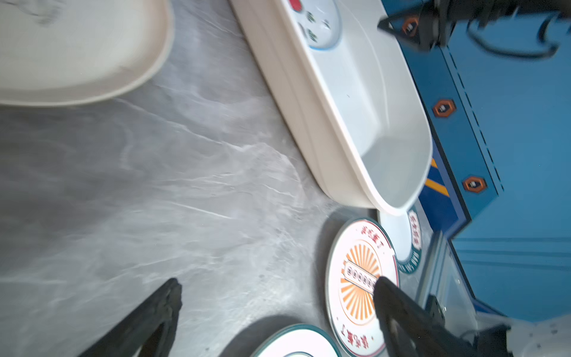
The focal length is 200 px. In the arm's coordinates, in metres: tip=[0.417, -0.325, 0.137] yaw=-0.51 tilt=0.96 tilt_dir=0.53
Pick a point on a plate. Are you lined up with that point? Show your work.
Plate: at (361, 258)
Where the gripper would land if lowered straight down: (199, 270)
Error right in the picture ≈ 0.255 m
Error up in the picture ≈ 0.003 m
Picture right, in the arm's axes = (cos(yaw), sin(yaw)) = (cos(-0.51), sin(-0.51)) = (0.873, -0.488)
Picture up, in the arm's axes = (-sin(yaw), cos(yaw)) = (0.488, 0.873)
Move = error right * picture right + error up * picture up = 0.255 * (0.873, -0.488) + 0.003 * (0.488, 0.873) = (0.224, -0.122) m
Target = tip + move = (0.417, -0.325) + (0.224, -0.122) = (0.641, -0.447) m
Distance to move = sqrt(0.224^2 + (-0.122)^2) = 0.255 m
Lined up (within 0.02 m)? 0.255 >= 0.02, so no
